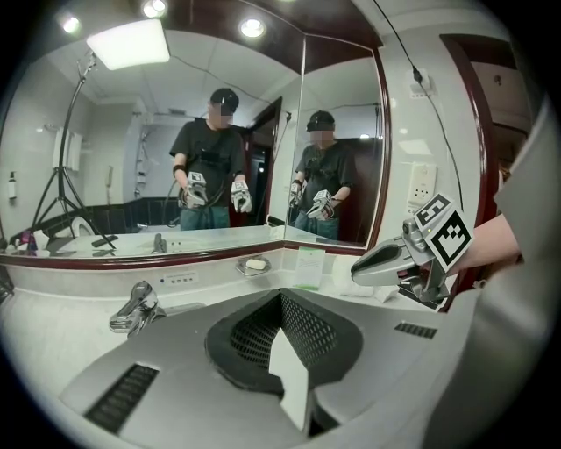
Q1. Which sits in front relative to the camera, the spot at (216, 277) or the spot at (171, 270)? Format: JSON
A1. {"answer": "spot at (171, 270)"}

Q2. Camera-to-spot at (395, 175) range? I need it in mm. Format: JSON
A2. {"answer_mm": 397}

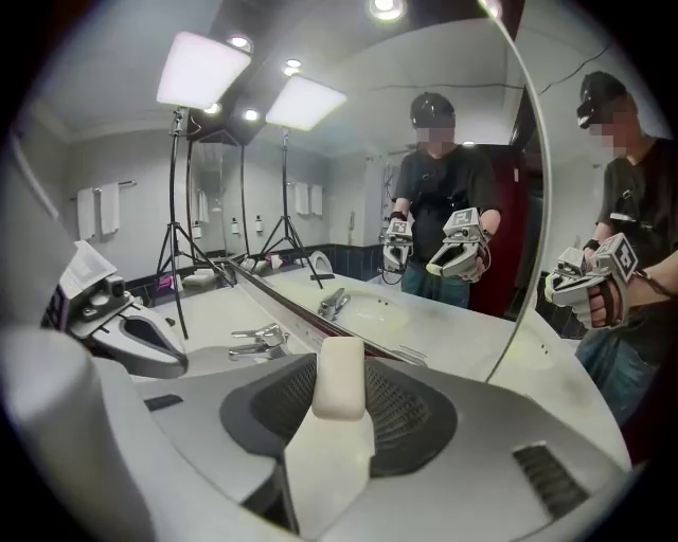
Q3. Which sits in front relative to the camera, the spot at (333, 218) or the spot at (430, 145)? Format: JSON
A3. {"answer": "spot at (430, 145)"}

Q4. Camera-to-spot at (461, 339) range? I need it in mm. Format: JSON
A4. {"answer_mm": 466}

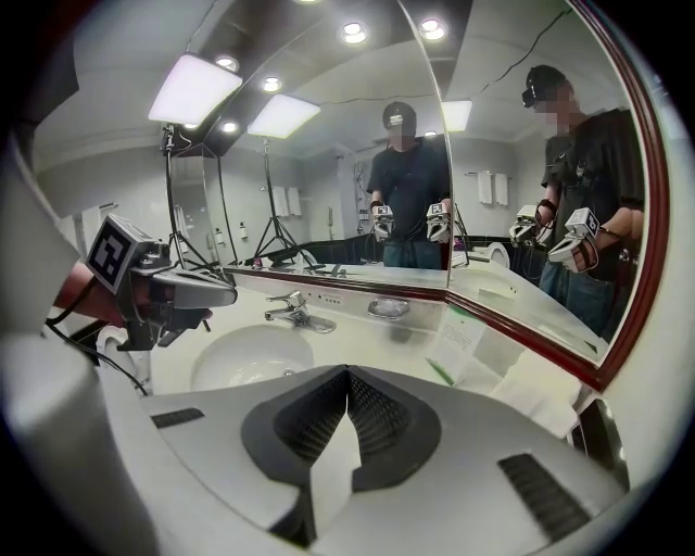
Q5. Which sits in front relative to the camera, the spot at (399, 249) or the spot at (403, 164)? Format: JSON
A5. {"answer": "spot at (403, 164)"}

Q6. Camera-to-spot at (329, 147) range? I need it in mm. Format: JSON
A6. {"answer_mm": 1755}

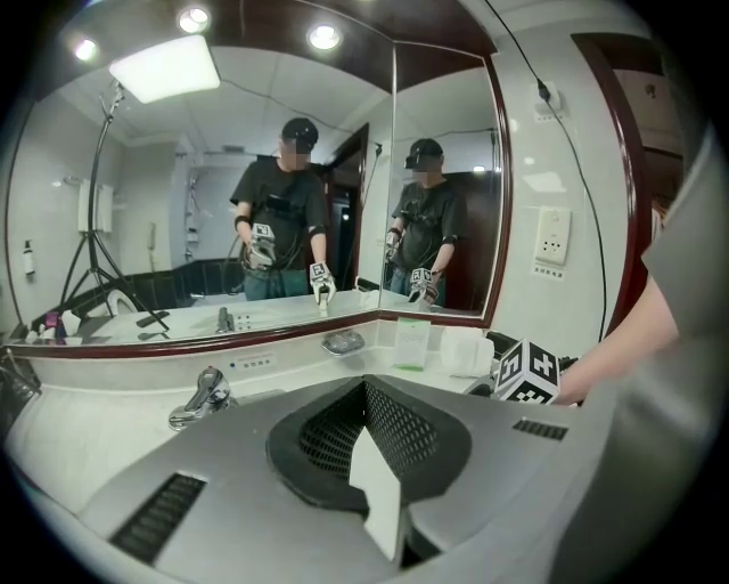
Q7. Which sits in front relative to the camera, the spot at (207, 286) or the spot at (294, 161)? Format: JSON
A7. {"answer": "spot at (294, 161)"}

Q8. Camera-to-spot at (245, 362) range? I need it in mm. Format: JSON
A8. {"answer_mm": 347}

